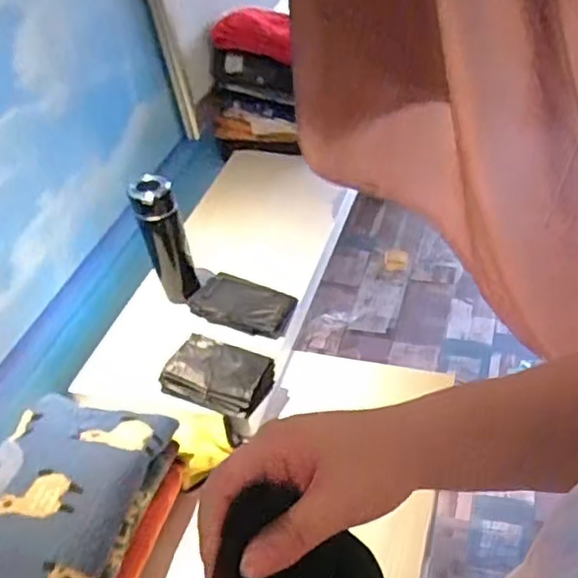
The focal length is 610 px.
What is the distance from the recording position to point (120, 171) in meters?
1.203

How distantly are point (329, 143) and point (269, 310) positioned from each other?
1.077 feet

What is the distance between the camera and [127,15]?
113.9cm

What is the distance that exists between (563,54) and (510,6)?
0.109 meters

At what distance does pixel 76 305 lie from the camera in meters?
1.139

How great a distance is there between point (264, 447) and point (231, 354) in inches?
28.13

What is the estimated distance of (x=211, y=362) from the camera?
990 mm

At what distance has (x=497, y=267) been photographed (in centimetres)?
102.8

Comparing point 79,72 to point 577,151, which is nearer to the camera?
point 577,151

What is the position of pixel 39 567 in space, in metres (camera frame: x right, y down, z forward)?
(-0.265, 0.305, 0.661)

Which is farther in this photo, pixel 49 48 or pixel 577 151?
pixel 49 48

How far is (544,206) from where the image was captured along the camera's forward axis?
3.124 feet

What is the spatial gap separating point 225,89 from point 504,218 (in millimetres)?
717

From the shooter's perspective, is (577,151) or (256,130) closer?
(577,151)

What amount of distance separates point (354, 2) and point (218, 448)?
630mm

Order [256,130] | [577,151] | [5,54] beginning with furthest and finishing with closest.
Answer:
1. [256,130]
2. [5,54]
3. [577,151]

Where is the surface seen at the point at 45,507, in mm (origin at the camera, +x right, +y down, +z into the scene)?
(-265, 249, 695)

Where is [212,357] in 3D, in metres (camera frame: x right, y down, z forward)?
(-0.113, 0.119, 0.995)

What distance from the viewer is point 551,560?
0.244 metres

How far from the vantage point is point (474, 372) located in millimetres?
2007

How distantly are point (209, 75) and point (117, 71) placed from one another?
0.297 meters

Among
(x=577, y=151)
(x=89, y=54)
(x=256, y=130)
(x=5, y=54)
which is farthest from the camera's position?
(x=256, y=130)

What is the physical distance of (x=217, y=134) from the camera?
4.958 feet
